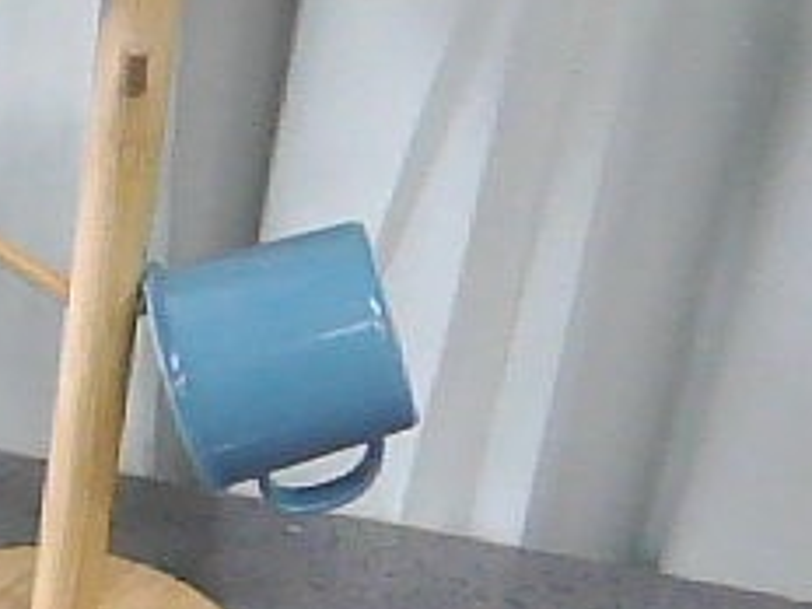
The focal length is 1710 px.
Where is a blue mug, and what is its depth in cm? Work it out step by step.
Location: (274, 337)
Edges: (171, 404), (400, 351)
Span in the image = √((400 - 171)² + (404 - 351)²) = 235 px
Physical span ≈ 6.8 cm
Depth = focal length × physical span / span in the image = 1710 × 6.8 / 235 = 49.5 cm
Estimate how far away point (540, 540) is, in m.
0.711
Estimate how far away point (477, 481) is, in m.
0.700
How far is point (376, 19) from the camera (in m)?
0.610
